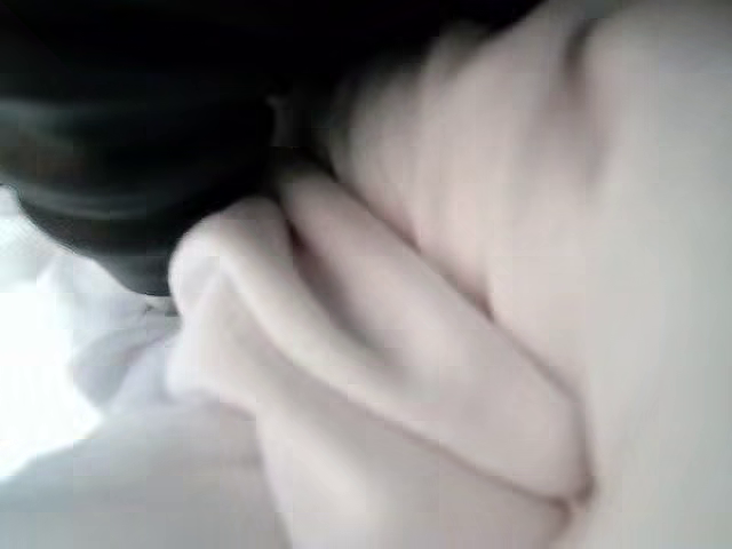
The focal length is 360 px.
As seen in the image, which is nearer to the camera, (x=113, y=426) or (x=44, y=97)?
(x=44, y=97)

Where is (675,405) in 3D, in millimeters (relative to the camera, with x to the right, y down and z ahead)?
(35, 12, 38)

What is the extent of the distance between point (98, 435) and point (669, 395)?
0.298 ft

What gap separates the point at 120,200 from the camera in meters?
0.065

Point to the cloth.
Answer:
[458,287]

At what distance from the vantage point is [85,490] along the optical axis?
0.201 ft

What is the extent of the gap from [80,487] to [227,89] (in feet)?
0.237

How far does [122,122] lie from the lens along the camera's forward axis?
0.057 m

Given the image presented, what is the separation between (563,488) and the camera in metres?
0.049

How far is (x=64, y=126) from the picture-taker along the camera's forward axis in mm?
55

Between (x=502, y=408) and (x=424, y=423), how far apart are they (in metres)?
0.011

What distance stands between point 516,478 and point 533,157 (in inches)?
1.77

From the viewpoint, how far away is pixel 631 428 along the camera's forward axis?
42 millimetres

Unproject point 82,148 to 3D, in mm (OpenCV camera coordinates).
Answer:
(-43, -23, 58)

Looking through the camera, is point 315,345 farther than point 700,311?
Yes

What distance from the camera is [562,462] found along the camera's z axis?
48 millimetres

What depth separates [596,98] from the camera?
0.046 m
